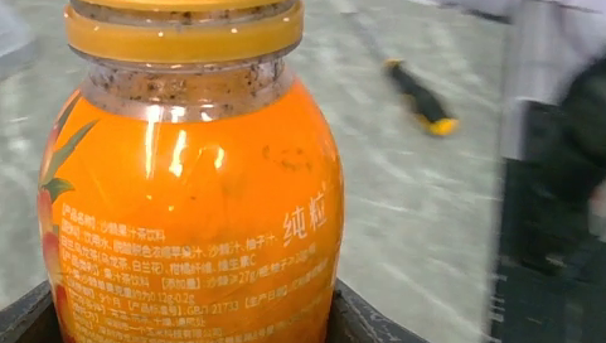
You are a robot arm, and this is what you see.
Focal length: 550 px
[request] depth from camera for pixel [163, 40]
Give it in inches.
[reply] I'd say 3.1 inches.
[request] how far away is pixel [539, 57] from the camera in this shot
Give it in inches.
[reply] Roughly 26.1 inches from the viewpoint.
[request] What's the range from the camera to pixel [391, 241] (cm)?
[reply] It's roughly 48.2 centimeters from the lens.
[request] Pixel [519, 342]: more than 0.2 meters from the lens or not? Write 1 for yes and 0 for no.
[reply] 1
